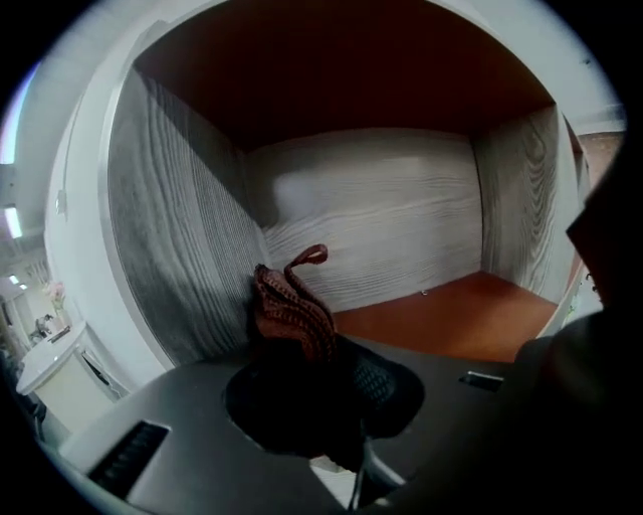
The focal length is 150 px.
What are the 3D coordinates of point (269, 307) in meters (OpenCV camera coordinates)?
(-0.034, 0.033, 0.094)

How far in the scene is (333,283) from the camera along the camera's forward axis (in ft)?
0.57

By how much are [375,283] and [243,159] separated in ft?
0.68

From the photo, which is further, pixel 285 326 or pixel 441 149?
pixel 441 149

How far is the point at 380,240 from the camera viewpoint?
0.17 metres

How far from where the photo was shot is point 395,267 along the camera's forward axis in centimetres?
17.3

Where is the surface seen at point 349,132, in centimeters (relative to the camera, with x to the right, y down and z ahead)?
(2.9, -13.6, 13.6)

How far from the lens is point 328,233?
16.3 centimetres

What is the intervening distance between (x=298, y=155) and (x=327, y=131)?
0.04 meters

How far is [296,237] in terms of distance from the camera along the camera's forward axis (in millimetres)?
163

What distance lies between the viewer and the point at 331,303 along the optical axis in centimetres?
18.0

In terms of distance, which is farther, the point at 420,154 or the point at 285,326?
the point at 420,154

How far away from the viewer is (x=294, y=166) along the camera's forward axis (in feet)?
0.48

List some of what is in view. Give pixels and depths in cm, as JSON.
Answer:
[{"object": "reddish-brown knitted cloth", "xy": [291, 306], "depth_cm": 9.3}]

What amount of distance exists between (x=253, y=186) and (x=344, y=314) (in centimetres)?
17.9

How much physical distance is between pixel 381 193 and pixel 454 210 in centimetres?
10.9

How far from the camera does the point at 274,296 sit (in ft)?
0.32

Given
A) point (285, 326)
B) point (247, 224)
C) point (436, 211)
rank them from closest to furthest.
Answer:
point (285, 326) < point (247, 224) < point (436, 211)
